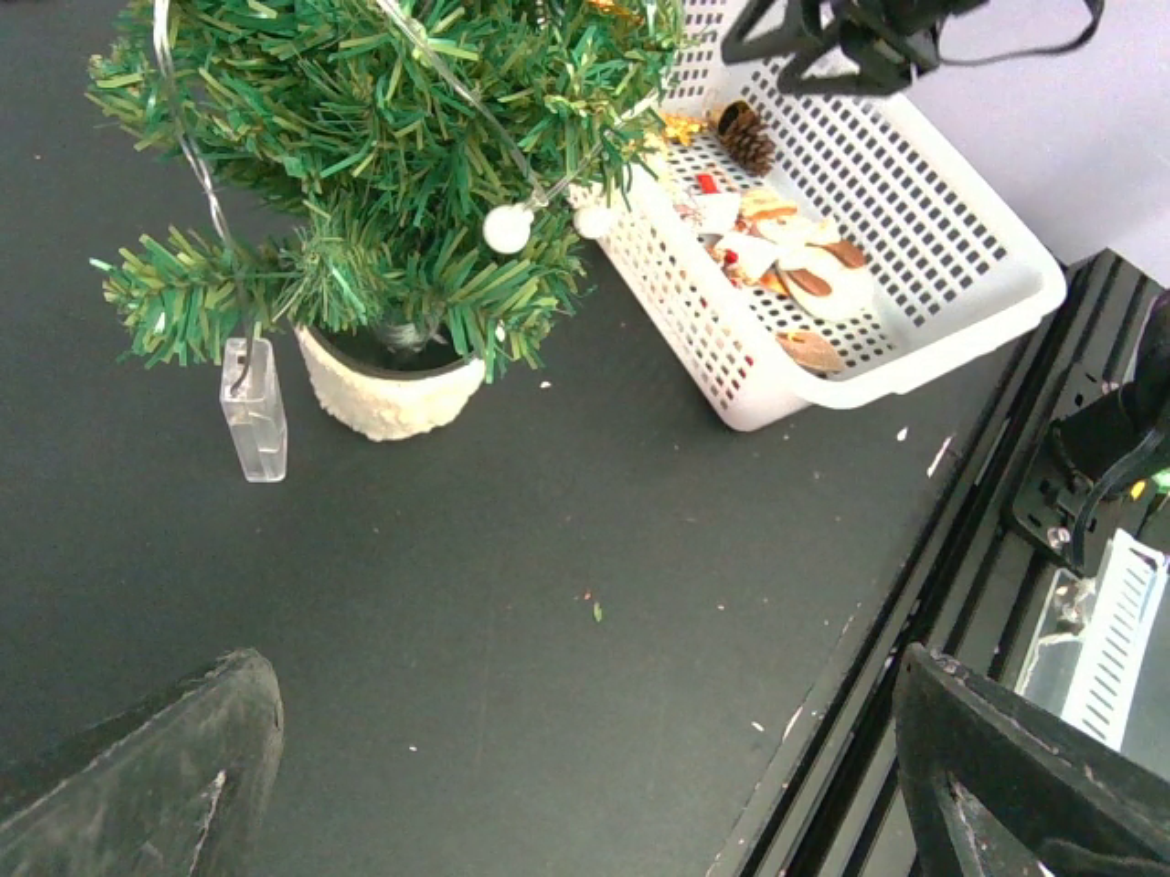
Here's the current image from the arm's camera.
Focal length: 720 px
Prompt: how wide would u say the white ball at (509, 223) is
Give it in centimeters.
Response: 1.6

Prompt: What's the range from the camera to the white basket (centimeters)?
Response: 49.8

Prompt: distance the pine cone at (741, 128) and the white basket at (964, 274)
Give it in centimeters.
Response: 20.8

